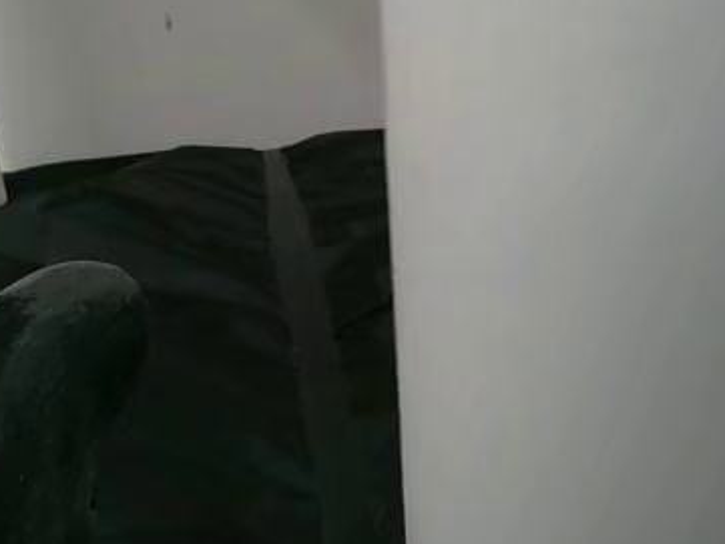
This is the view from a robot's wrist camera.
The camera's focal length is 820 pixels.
1. Which one is closer up, the spot at <123, 384> or the spot at <292, 468>?
The spot at <123, 384> is in front.
2. Depth reading at the spot at <7, 378>?
Estimated at 6.6 cm.
3. Where along the depth axis is the spot at <260, 199>, counting from the camera?
Close to 49.6 cm.
4. the camera and the spot at <73, 400> less than 10 cm apart?
yes
5. Find the distance between the spot at <260, 199> and the spot at <139, 306>.
Looks like 41.0 cm.
